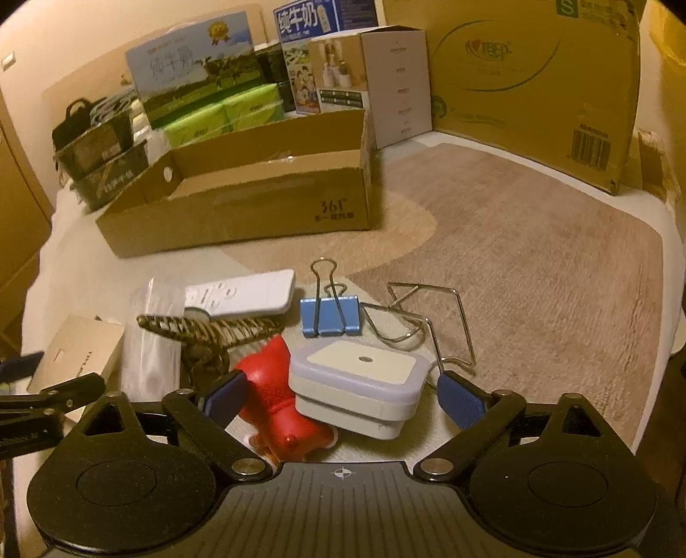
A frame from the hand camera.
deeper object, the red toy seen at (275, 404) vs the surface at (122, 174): the surface at (122, 174)
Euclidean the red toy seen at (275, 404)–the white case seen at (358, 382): 52 millimeters
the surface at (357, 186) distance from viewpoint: 268 millimeters
